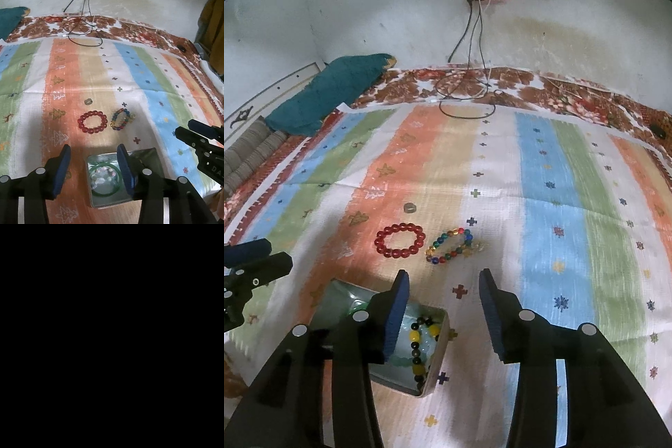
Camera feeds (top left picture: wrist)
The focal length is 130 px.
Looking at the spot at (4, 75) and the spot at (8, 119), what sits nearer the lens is the spot at (8, 119).
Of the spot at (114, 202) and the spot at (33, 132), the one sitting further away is the spot at (33, 132).
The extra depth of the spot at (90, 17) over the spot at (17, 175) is 555 mm.
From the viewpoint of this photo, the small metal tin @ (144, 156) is 234 mm away.
